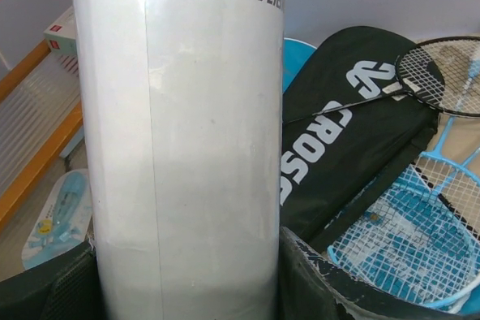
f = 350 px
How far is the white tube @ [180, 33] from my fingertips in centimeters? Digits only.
8.9

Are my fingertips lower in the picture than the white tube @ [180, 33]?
yes

